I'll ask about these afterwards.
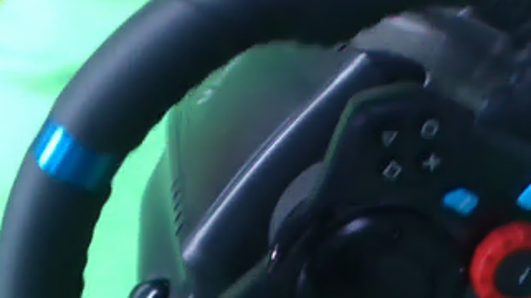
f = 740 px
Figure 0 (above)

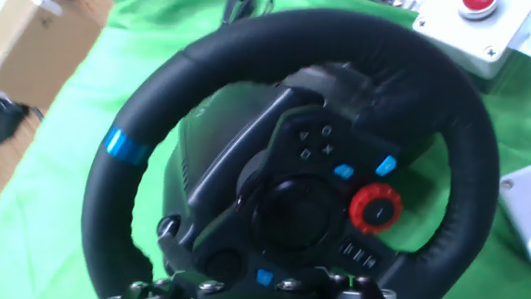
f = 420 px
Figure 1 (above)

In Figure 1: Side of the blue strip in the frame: left.
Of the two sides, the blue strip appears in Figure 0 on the left.
